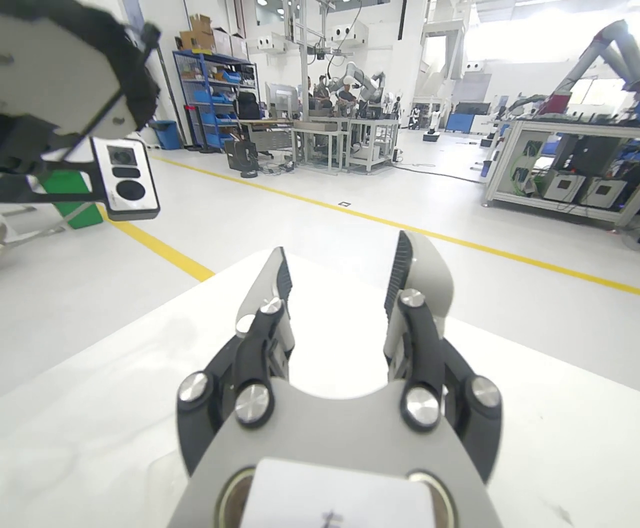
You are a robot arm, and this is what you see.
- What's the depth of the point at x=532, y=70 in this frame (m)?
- 4.47 m
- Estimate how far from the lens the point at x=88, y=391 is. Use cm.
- 25 cm
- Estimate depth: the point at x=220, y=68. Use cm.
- 415 cm
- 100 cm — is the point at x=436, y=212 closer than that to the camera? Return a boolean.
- false
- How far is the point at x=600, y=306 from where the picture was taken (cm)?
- 132 cm
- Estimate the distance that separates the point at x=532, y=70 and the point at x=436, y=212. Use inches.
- 183 in
